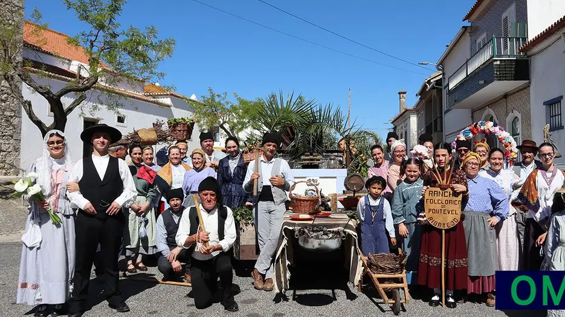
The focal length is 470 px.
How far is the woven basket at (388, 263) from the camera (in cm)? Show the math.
Edge pixels: (366, 261), (406, 261)
True size ≈ 41.0 cm
Apparent size = 406 - 366 = 40 px
Distance = focal length · true size / apparent size = 470 · 41.0 / 40 = 481.8 cm
